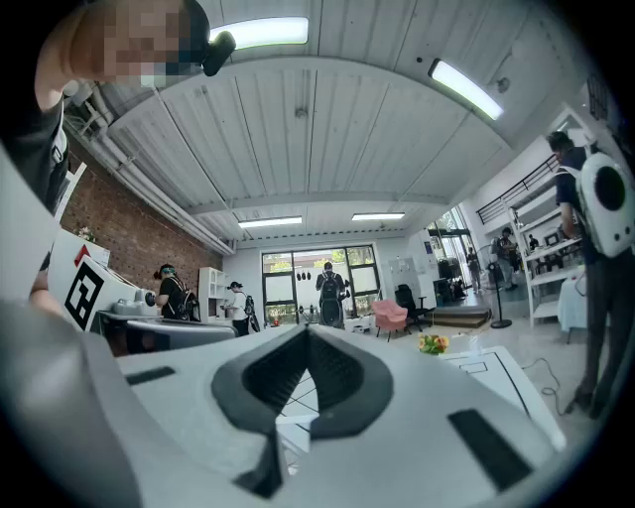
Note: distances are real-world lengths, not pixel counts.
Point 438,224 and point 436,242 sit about 0.66 meters from each other.
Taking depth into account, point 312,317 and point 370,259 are 2.26 meters apart.
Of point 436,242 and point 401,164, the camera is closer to point 401,164.
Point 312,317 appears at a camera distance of 3.76 meters.
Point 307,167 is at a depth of 1.93 meters.
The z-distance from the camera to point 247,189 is 2.18 meters.
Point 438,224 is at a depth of 4.08 meters.
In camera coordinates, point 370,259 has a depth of 4.04 meters.
